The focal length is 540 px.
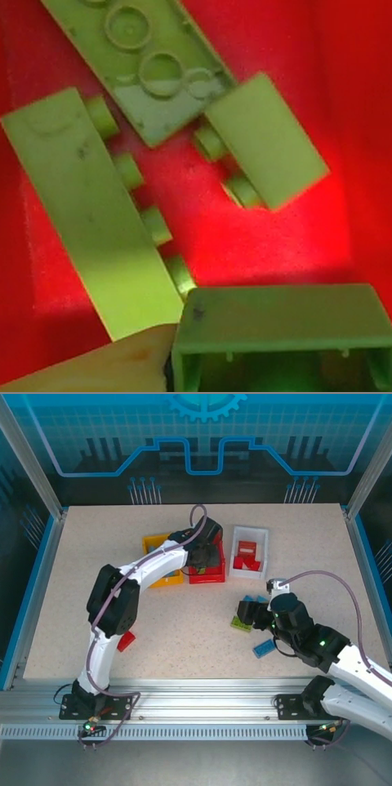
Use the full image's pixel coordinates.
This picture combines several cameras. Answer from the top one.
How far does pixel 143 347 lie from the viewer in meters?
0.083

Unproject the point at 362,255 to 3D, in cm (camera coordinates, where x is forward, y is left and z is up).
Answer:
(16.0, -5.1, -1.8)

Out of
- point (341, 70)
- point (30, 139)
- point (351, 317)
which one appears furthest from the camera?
point (341, 70)

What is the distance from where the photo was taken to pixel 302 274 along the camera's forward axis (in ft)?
0.554

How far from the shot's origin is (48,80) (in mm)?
161

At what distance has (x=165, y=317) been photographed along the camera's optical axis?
0.453ft

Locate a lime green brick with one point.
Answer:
(281, 347)

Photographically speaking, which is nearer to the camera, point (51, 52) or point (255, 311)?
point (255, 311)

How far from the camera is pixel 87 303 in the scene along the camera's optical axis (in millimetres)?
166

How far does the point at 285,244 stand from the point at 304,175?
0.121 ft

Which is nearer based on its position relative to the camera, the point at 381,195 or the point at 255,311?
the point at 255,311

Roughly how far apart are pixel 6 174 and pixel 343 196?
3.88 inches

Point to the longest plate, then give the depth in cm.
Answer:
(133, 41), 15.3 cm

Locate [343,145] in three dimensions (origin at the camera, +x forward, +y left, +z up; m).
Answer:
(0.162, -0.046, 0.016)

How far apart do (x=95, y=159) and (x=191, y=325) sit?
6.4cm

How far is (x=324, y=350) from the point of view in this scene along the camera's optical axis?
83 millimetres

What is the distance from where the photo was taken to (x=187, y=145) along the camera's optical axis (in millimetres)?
165

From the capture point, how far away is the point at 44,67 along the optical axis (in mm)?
161

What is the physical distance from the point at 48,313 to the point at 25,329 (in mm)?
11
